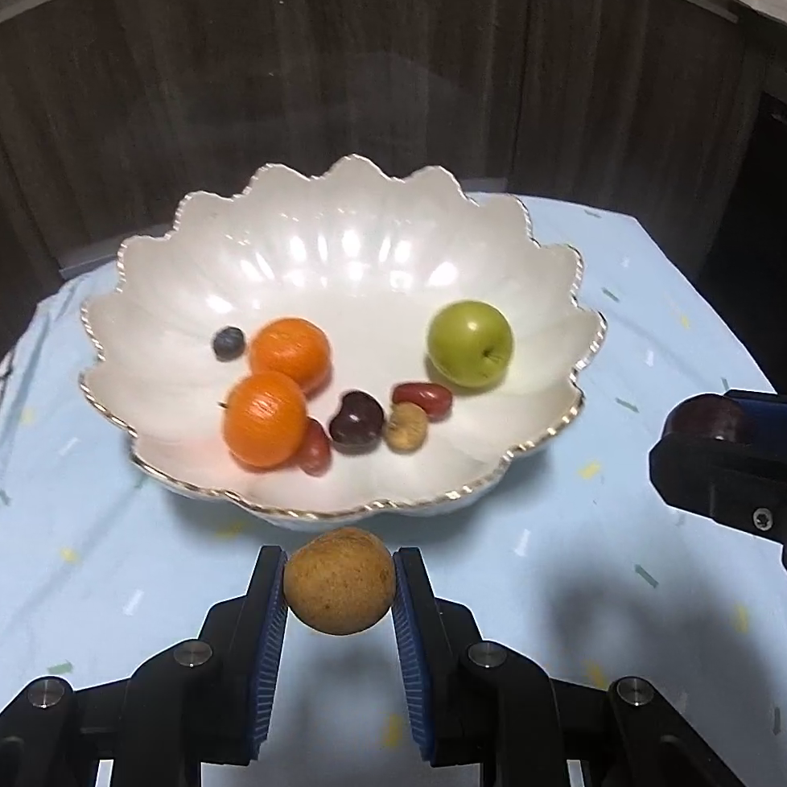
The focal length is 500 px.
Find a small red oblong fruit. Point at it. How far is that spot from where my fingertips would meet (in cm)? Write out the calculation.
Where the fingertips would meet: pixel (337, 565), depth ≈ 13.1 cm
Small red oblong fruit: pixel (431, 396), depth ≈ 25.6 cm
Ahead = object depth - fingertip depth = 25.6 - 13.1 = 12.5 cm
Right of the fingertips ≈ 4.9 cm
Down from the fingertips ≈ -5.6 cm
Distance = √(ahead² + right² + down²) = √(12.5² + 4.9² + (-5.6)²) = 14.5 cm
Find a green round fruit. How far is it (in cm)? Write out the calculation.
Location: (471, 338)
Edges: (470, 300), (470, 387)
Size in pixels = 387 - 300 = 87 px
Real size ≈ 4.7 cm
Distance from the camera = focal length · real size / size in pixels = 500 · 4.7 / 87 = 27.0 cm
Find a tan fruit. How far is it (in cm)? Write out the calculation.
Location: (337, 581)
Edges: (290, 608), (391, 558)
Size in pixels = √((391 - 290)² + (608 - 558)²) = 113 px
Real size ≈ 2.5 cm
Distance from the camera = focal length · real size / size in pixels = 500 · 2.5 / 113 = 11.1 cm
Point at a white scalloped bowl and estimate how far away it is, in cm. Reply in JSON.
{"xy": [355, 251], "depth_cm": 34.2}
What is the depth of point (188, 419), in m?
0.263
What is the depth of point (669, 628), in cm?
18.9
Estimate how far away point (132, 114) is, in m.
0.402
